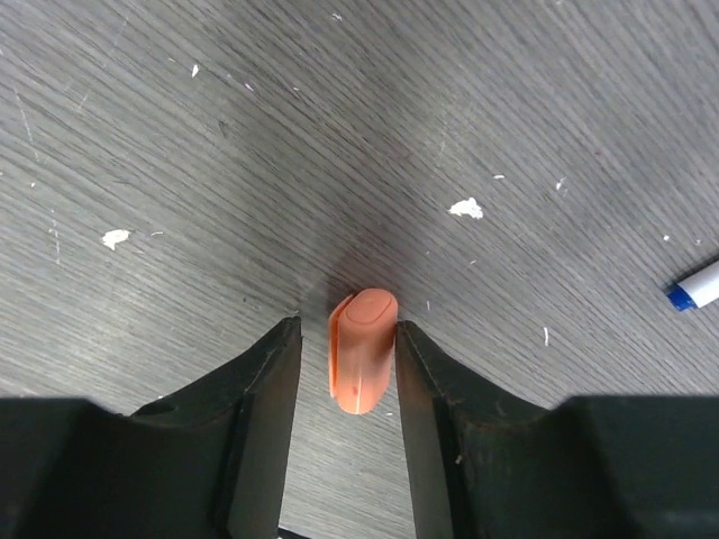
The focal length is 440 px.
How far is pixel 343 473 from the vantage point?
21.0cm

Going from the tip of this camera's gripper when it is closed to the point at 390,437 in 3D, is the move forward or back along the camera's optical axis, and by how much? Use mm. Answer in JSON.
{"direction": "forward", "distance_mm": 46}

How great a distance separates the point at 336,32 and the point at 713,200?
0.124m

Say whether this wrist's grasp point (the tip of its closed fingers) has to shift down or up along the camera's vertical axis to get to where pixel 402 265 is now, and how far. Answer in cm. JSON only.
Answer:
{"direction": "up", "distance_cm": 2.1}

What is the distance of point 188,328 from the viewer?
0.154 meters

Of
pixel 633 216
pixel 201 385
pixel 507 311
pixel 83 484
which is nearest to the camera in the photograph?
pixel 83 484

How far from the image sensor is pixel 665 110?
0.386 ft

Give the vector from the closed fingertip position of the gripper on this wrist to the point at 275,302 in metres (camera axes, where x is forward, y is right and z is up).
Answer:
(0.000, -0.024, 0.008)

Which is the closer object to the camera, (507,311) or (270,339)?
(270,339)

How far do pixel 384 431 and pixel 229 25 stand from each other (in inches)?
6.36

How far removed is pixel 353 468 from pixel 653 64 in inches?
7.50

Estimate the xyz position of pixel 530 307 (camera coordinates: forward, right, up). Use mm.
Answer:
(155, 63, -11)

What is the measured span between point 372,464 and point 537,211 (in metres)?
0.139

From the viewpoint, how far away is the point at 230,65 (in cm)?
10.7

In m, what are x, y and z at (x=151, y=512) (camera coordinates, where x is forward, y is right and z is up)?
(0.047, -0.022, -0.026)

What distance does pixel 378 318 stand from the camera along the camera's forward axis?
136mm

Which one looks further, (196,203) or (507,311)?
(507,311)

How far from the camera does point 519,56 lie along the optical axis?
109mm

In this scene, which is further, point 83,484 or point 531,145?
point 531,145

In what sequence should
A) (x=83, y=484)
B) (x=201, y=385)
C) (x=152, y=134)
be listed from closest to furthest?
(x=83, y=484) < (x=201, y=385) < (x=152, y=134)

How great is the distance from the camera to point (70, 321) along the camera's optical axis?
0.495ft

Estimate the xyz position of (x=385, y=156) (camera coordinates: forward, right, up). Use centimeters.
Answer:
(12.2, 0.9, 3.3)

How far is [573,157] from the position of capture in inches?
4.89

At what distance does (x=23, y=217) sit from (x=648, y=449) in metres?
0.155

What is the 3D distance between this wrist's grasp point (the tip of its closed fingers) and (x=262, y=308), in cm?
3.0

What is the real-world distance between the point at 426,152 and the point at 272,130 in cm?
4.2

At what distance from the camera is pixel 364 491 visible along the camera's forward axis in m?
0.220
